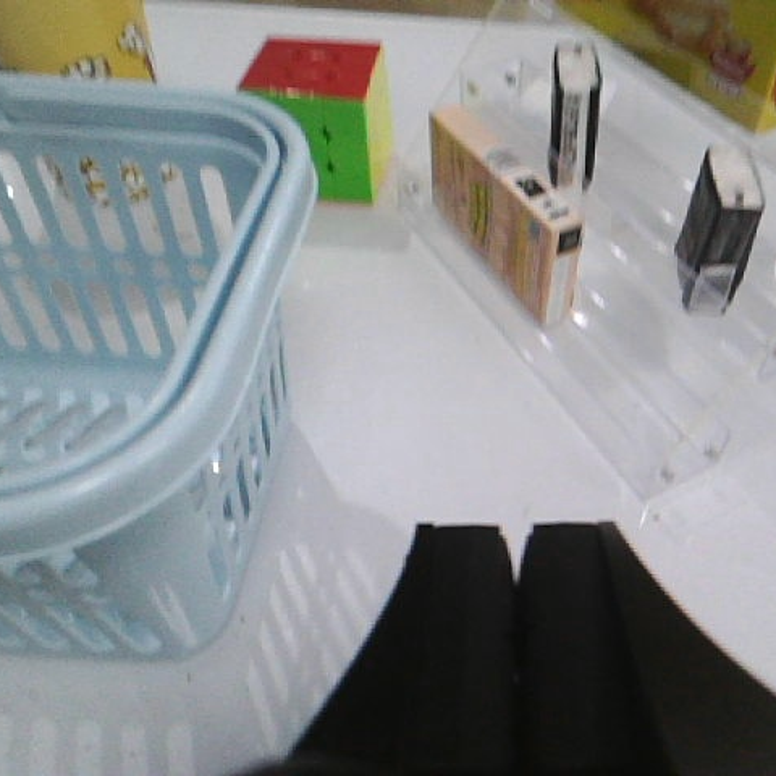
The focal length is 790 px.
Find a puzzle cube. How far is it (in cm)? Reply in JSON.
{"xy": [330, 81], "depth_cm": 55.7}
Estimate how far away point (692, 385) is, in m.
0.502
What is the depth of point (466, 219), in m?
0.557
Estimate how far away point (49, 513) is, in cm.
20.9
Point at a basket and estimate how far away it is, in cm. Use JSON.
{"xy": [113, 383], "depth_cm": 46.3}
